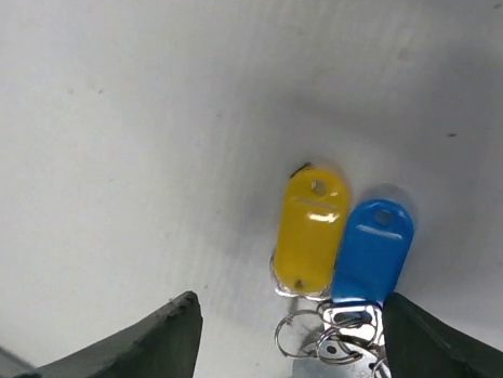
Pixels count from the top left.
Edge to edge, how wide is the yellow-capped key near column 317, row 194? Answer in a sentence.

From the image, the width of the yellow-capped key near column 317, row 194 is estimated at 2 cm.

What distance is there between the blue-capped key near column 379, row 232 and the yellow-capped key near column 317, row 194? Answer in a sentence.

The distance from the blue-capped key near column 379, row 232 to the yellow-capped key near column 317, row 194 is 2 cm.

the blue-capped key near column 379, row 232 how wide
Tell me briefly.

The blue-capped key near column 379, row 232 measures 2 cm across.

